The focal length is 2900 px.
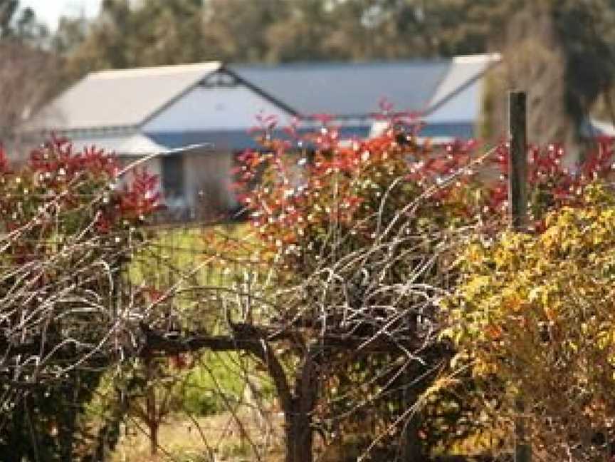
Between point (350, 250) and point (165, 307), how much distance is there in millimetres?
2142

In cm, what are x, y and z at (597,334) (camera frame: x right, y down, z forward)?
(110, 39, 1103)

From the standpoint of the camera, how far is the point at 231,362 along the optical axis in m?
13.9

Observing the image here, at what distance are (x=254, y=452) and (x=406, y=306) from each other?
3.48 ft

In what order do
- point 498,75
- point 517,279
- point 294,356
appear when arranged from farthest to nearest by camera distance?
point 498,75, point 294,356, point 517,279

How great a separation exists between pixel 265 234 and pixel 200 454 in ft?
4.00

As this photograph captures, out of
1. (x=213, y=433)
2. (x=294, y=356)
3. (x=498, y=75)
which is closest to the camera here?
(x=294, y=356)

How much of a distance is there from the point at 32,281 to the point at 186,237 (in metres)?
3.88

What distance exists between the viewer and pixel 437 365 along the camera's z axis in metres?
12.7

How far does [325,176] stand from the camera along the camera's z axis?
15.3 metres

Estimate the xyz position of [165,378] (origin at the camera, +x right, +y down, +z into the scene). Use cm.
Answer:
(-70, 73, 1439)

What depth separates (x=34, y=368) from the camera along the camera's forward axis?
40.4ft

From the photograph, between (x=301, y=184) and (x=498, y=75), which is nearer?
(x=301, y=184)

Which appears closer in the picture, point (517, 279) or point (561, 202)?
point (517, 279)

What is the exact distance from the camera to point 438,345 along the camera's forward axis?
496 inches

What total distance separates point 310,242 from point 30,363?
273 centimetres

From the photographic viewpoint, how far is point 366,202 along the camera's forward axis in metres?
15.0

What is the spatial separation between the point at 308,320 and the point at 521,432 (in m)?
1.22

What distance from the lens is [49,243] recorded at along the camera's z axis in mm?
13345

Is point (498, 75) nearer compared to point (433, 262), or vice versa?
point (433, 262)

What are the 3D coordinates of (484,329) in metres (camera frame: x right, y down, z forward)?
(0.67, 0.37, 10.96)

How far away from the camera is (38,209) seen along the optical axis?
1463cm

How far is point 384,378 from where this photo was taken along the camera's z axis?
46.8 ft
